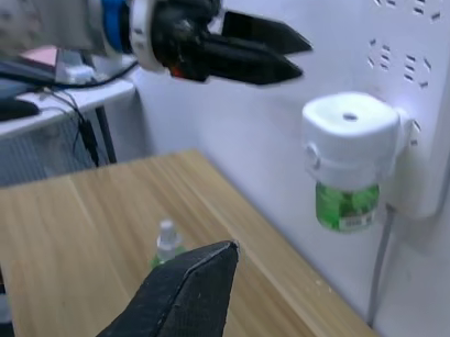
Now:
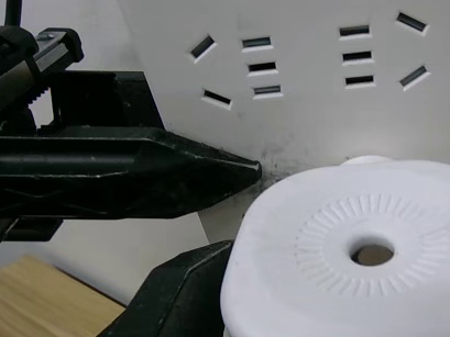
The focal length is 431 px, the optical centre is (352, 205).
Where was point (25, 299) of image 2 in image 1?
[187, 173]
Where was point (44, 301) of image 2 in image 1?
[198, 178]
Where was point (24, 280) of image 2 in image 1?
[189, 162]
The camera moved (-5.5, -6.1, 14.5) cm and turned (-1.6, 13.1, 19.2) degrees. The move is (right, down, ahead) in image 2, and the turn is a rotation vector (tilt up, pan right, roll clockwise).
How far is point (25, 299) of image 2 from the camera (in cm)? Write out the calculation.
Match in image 1: (187, 173)
Lens distortion: too large to triangulate
Estimated depth ~ 47.8 cm
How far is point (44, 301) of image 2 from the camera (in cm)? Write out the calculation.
Match in image 1: (198, 178)
Lens distortion: too large to triangulate
Estimated depth ~ 47.5 cm
